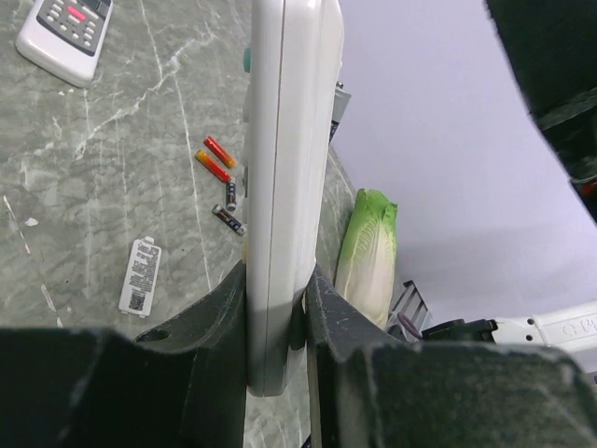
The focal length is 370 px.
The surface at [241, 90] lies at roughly 0.538 metres from the camera.
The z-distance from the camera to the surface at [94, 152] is 0.293 metres.
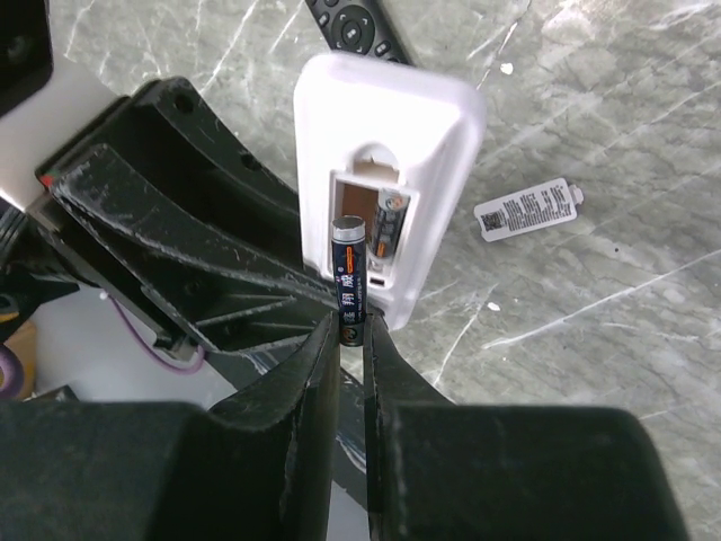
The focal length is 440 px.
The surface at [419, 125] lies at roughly 0.106 metres from the camera.
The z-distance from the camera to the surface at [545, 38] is 0.225 metres.
